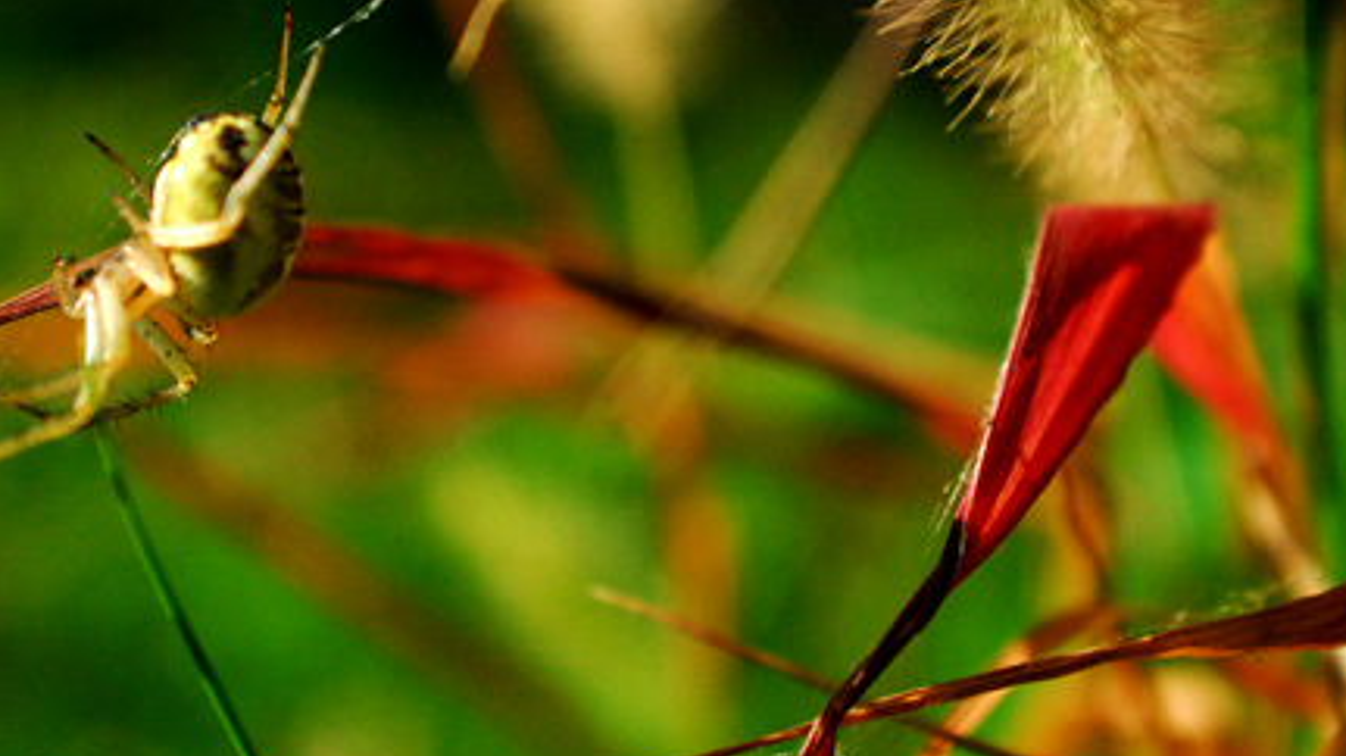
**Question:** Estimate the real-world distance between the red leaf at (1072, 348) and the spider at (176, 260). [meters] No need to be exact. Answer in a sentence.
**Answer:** In the real scene, the red leaf at (1072, 348) and the spider at (176, 260) are separated by 0.04 m, point to point.

